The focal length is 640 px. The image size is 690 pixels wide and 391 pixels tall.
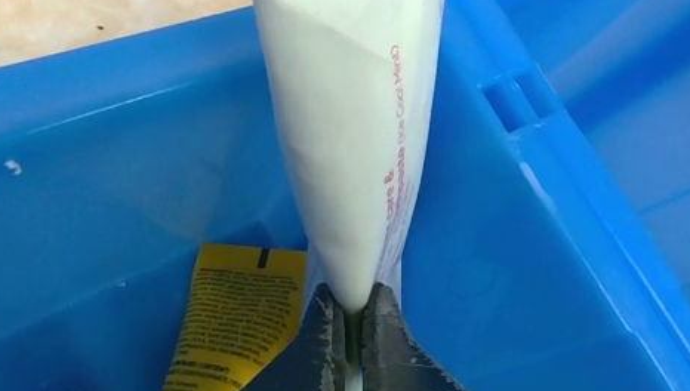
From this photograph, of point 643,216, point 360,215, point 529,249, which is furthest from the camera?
point 643,216

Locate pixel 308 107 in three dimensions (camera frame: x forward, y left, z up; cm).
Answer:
(10.0, 0.6, 1.4)

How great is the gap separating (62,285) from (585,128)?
0.223m

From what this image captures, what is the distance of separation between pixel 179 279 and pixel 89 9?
10.4cm

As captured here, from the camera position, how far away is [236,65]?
114mm

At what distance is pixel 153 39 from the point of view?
10.7cm

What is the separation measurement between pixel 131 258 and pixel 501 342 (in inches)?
4.03

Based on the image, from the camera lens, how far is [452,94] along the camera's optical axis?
135 millimetres

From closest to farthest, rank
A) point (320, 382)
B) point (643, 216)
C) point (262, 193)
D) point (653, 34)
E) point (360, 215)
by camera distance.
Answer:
1. point (320, 382)
2. point (360, 215)
3. point (262, 193)
4. point (653, 34)
5. point (643, 216)

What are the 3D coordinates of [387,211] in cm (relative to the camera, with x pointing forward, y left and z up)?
(11.7, -0.8, -0.3)

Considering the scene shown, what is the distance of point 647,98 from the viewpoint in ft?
0.850

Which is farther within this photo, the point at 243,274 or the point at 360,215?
the point at 243,274

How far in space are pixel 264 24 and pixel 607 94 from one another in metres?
0.218

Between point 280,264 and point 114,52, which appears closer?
point 114,52

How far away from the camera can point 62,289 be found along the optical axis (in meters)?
0.167

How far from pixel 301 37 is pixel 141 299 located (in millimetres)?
128

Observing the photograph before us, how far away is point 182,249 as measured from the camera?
0.199 meters

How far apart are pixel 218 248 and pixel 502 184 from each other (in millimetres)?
102

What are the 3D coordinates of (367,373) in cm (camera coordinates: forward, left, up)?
(9.3, -0.3, -2.6)

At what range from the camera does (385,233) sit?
12.0cm

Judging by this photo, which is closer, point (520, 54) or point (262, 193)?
point (520, 54)

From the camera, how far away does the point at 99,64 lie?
102mm

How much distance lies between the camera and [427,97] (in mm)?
119
